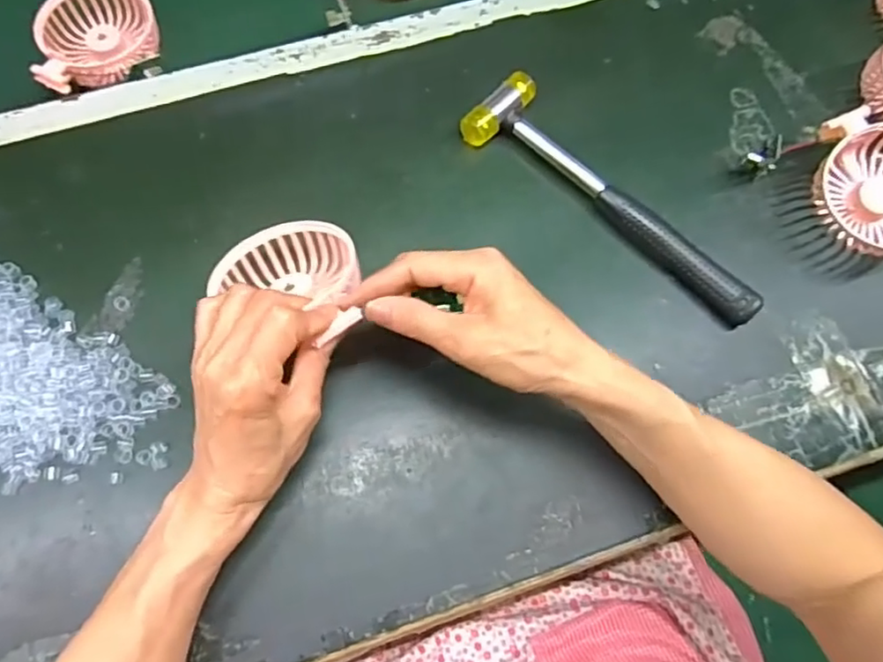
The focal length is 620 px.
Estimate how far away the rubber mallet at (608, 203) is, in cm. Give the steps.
Opposite edges: (486, 96), (730, 328)
Physical size ≈ 24.0 cm
Apparent size = √((730 - 486)² + (328 - 96)²) = 337 px
Depth = focal length × physical size / apparent size = 620 × 24.0 / 337 = 44.2 cm
